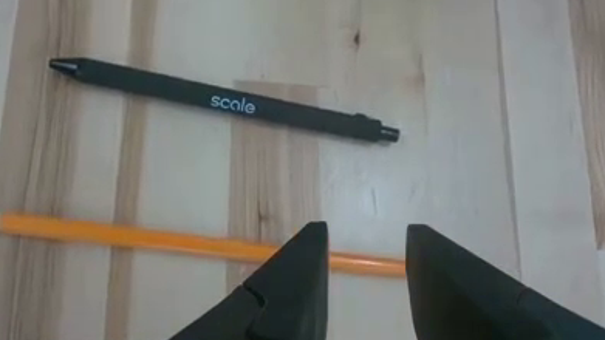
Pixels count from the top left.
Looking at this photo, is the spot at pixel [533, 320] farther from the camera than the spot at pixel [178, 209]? No.
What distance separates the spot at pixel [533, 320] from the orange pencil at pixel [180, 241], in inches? About 6.0 inches.
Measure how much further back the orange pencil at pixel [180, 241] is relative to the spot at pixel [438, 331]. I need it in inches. About 4.4 inches.
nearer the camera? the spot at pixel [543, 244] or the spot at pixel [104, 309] The spot at pixel [104, 309].
